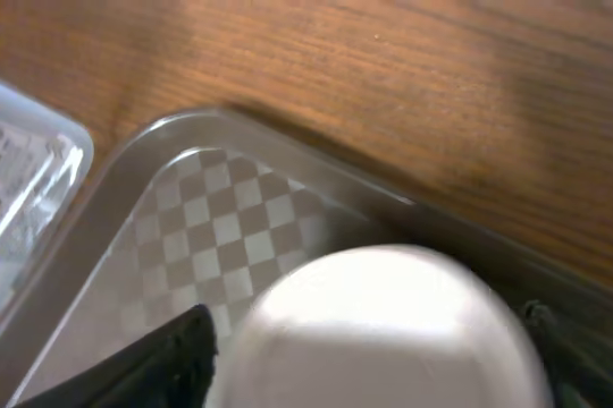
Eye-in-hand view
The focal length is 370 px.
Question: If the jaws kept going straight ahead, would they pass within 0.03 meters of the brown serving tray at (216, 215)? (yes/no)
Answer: no

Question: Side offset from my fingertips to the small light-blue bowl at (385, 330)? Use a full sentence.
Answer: I need to move sideways to line up with the small light-blue bowl at (385, 330), and the move is 0.005 meters to the right.

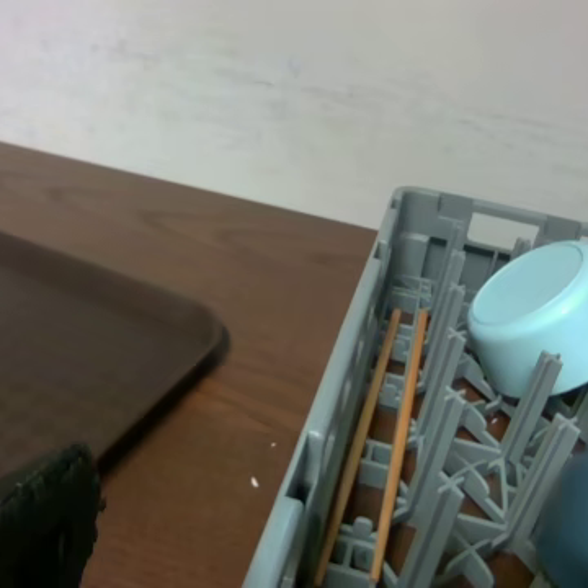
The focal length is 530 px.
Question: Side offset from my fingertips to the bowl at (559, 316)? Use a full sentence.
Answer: I need to move sideways to line up with the bowl at (559, 316), and the move is 0.121 meters to the right.

